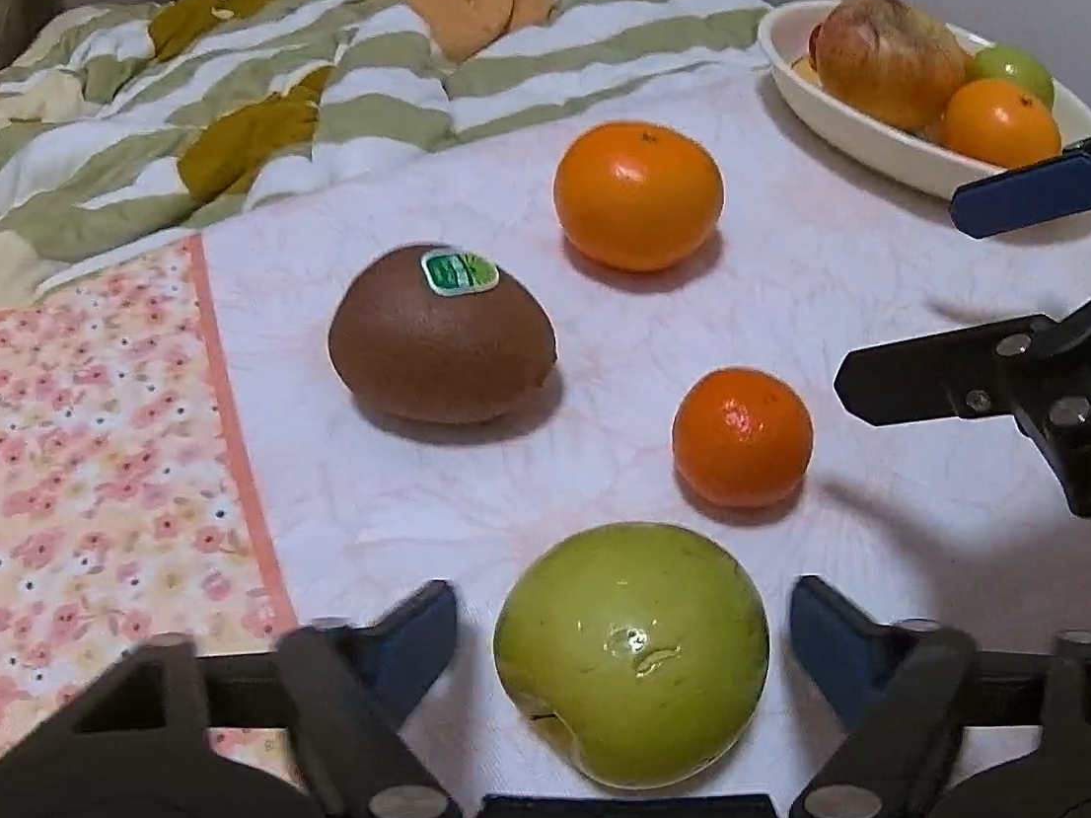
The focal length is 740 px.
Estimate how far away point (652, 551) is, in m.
0.132
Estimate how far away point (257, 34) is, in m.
0.780
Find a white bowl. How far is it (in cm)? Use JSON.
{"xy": [887, 150], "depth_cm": 28.3}
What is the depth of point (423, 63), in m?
0.677
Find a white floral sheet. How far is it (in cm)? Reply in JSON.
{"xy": [142, 453], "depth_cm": 19.4}
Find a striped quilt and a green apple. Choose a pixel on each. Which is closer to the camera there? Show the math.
Striped quilt: pixel (136, 127), depth ≈ 60.1 cm
Green apple: pixel (635, 635), depth ≈ 12.1 cm
Compare the depths: 12.1 < 60.1
Closer to the camera: green apple
